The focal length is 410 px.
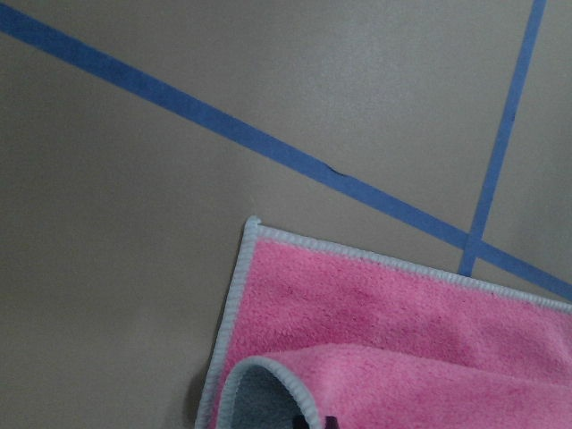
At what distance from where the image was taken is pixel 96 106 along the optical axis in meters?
0.17

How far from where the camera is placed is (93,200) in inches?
6.64

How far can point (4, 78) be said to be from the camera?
0.515ft

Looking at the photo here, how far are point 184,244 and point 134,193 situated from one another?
30mm

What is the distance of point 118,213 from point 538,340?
9.99 inches

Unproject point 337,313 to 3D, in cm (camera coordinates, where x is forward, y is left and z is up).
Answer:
(20.7, -2.6, -4.8)

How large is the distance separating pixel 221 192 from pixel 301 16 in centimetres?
9.5

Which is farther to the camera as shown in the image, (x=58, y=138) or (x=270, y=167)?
(x=270, y=167)

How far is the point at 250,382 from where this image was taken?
16.9 centimetres

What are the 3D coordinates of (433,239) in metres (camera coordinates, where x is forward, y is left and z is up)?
(0.230, -0.081, -0.013)

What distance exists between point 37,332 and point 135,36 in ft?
0.41

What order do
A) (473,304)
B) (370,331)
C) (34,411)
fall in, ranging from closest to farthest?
(34,411) → (370,331) → (473,304)

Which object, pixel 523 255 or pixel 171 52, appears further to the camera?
pixel 523 255

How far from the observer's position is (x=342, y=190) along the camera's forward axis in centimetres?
21.0

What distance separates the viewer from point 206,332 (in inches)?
7.30

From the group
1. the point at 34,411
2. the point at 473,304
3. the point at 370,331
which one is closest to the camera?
the point at 34,411

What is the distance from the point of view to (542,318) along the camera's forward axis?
258 millimetres

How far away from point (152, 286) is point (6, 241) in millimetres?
57

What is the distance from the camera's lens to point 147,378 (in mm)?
177

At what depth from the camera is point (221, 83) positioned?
187mm

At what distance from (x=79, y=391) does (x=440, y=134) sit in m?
0.21

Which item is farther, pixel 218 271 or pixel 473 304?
pixel 473 304

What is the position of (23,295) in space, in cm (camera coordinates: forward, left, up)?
(16.0, 10.2, -3.1)
